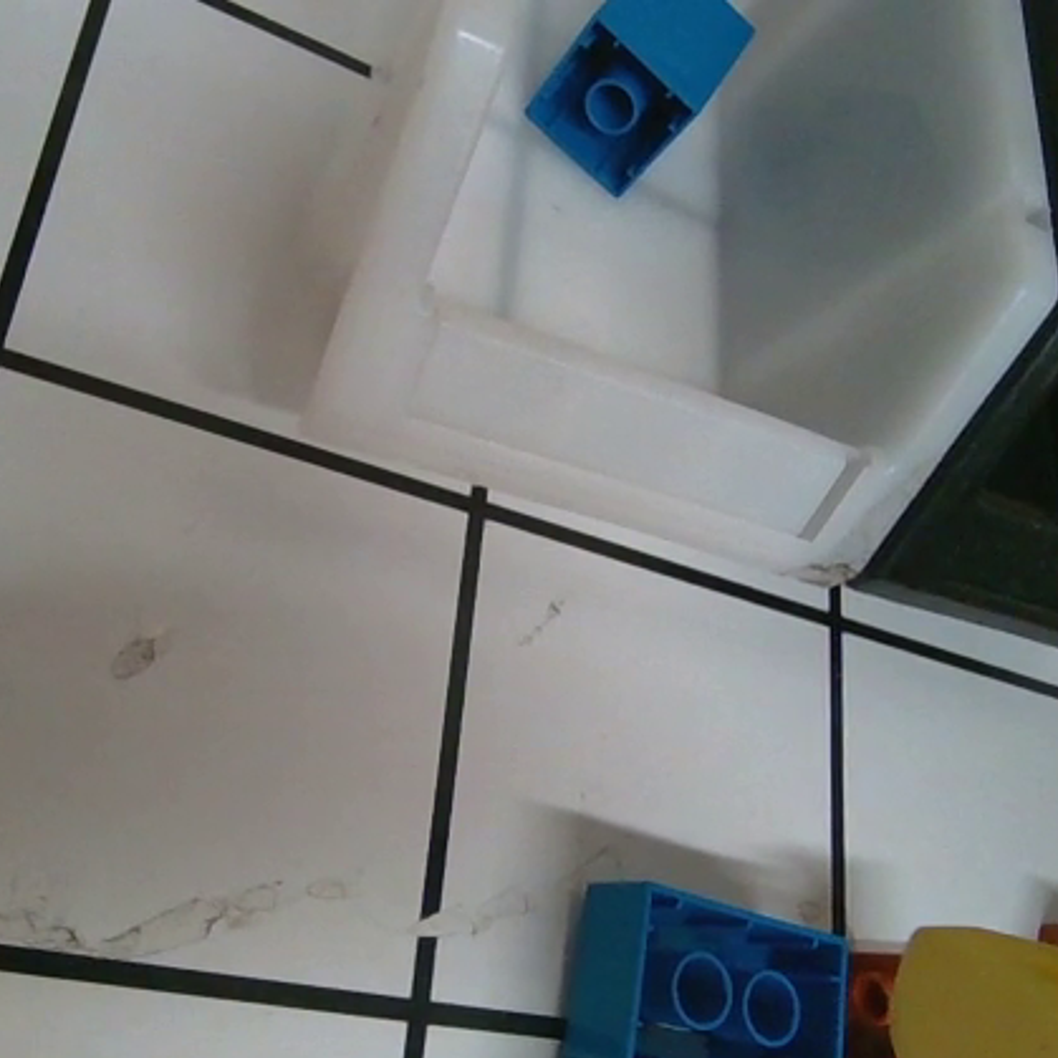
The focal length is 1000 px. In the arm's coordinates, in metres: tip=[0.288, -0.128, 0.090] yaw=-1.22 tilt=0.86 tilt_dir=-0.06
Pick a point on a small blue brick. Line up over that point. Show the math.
Small blue brick: pixel (650, 61)
Spot straight below the gripper: (186, 952)
Error right in the image ≈ 0.082 m
Error up in the image ≈ 0.187 m
Image right, in the arm's axes = (cos(yaw), sin(yaw)) = (cos(-1.22), sin(-1.22)) = (0.344, -0.939)
Image up, in the arm's axes = (-sin(yaw), cos(yaw)) = (0.939, 0.344)
Move = error right * image right + error up * image up = 0.082 * (0.344, -0.939) + 0.187 * (0.939, 0.344) = (0.204, -0.013) m
New position = tip + move = (0.288, -0.128) + (0.204, -0.013) = (0.492, -0.141) m
Length of the move = sqrt(0.204^2 + (-0.013)^2) = 0.204 m
Lined up before the move (within 0.02 m)? 0.204 >= 0.02, so no
